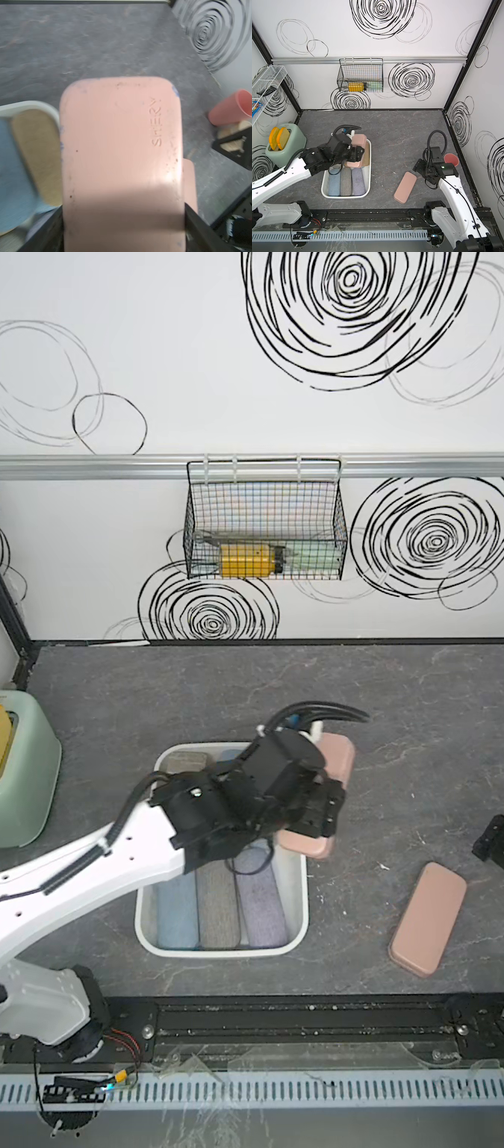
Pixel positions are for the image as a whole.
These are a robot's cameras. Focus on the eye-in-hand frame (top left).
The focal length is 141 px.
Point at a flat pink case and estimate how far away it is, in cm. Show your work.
Position in the image: (121, 153)
Edges: (62, 167), (183, 163)
Size in pixels = √((183 − 62)² + (167 − 163)²) = 121 px
True size ≈ 5.9 cm
Depth = focal length × true size ÷ size in pixels = 141 × 5.9 ÷ 121 = 6.9 cm
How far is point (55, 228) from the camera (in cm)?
7.1
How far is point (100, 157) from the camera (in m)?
0.067
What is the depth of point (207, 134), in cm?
44.3
